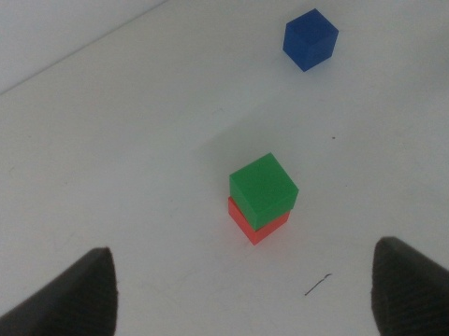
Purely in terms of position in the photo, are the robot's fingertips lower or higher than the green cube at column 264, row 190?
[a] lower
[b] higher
[a] lower
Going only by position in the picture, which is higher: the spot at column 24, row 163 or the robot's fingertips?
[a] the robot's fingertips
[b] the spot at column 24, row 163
[b] the spot at column 24, row 163
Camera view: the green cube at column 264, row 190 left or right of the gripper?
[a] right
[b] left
[a] right
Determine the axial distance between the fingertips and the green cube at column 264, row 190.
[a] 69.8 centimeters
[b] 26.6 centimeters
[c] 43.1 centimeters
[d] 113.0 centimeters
[b] 26.6 centimeters
